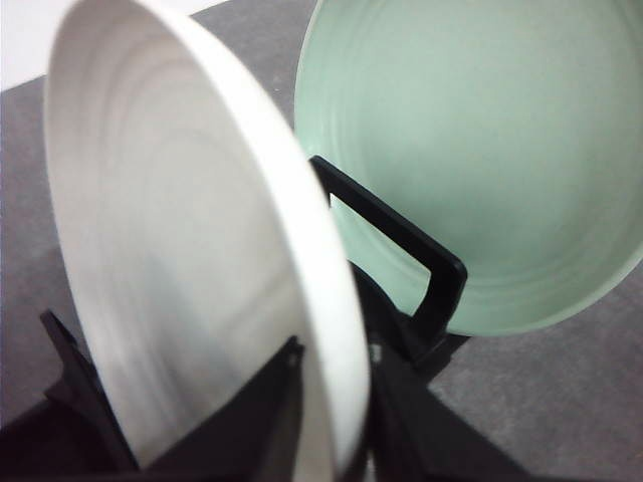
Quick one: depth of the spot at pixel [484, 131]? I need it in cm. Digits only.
22.4
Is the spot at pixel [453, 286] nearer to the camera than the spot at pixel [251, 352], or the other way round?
spot at pixel [251, 352]
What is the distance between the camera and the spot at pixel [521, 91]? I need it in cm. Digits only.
20.6
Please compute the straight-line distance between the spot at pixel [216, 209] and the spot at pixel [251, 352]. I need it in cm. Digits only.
5.2
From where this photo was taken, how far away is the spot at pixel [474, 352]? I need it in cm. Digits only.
25.8
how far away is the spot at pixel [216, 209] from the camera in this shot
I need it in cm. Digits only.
15.9
